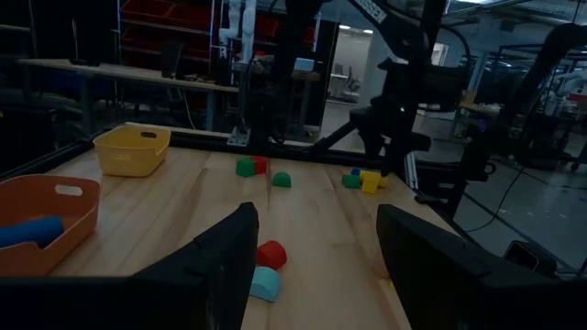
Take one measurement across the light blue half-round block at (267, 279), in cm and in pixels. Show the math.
Real span ≈ 3.2 cm
Edge pixels: (262, 298), (270, 268)
Span in the image = √((270 - 262)² + (298 - 268)²) = 31 px
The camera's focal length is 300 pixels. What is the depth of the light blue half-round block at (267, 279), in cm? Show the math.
Depth = focal length · real span / span in the image = 300 · 3.2 / 31 = 31.0 cm
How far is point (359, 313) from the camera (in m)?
0.315
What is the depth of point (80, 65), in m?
2.738
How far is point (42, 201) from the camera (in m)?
0.380
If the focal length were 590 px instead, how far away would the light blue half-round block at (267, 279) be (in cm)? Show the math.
Depth = focal length · real span / span in the image = 590 · 3.2 / 31 = 60.9 cm
